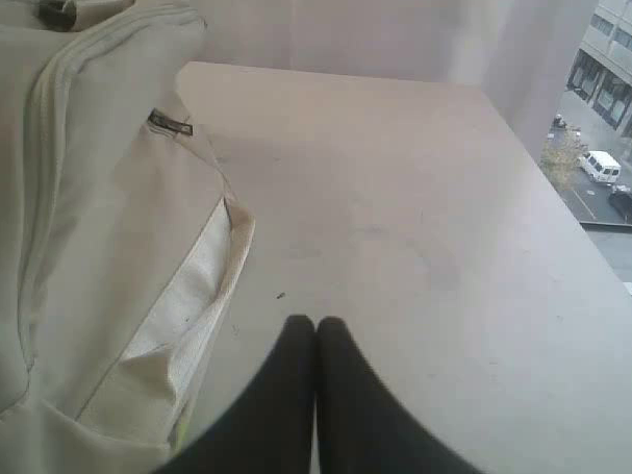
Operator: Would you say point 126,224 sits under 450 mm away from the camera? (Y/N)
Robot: Y
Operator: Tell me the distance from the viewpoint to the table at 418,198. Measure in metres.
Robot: 0.481 m from the camera.
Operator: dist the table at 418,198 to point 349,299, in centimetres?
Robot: Close to 16.0 cm.
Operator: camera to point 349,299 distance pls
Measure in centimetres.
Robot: Somewhere near 36.3 cm.
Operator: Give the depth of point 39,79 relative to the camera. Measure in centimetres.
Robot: That's 17.0 cm.
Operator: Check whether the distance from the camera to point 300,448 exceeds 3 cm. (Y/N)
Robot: Y
